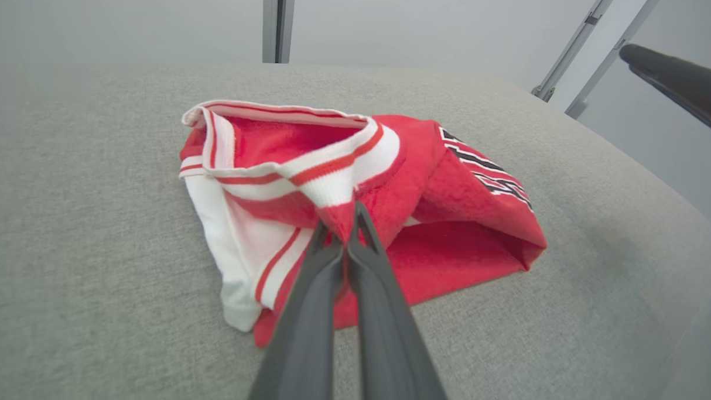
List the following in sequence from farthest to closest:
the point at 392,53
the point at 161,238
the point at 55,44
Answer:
the point at 392,53
the point at 55,44
the point at 161,238

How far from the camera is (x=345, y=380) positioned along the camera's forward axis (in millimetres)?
142

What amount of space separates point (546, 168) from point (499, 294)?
7.84 inches

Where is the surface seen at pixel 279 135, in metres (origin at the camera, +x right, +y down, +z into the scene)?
(-0.049, -0.042, 0.184)

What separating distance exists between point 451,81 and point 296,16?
38.8 cm

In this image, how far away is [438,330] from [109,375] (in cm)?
16.3

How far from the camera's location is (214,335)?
0.456 ft

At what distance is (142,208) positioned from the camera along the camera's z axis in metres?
0.17

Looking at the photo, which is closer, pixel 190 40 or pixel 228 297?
pixel 228 297

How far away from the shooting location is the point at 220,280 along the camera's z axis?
0.15 metres

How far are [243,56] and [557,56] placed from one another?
115.8cm

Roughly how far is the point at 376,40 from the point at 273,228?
2.411 feet

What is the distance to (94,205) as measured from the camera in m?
0.16

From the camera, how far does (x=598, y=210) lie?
299mm

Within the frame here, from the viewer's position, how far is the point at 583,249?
251mm

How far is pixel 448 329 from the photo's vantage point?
0.570ft

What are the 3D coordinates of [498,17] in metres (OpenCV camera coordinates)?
(0.429, -0.548, 0.833)

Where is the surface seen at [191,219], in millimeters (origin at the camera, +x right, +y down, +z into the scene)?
(-100, 12, 173)

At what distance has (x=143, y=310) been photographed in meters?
0.14

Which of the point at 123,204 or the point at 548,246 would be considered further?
the point at 548,246

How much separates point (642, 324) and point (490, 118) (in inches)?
10.57

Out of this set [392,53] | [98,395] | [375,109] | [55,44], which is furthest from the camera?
[392,53]

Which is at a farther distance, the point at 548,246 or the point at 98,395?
the point at 548,246
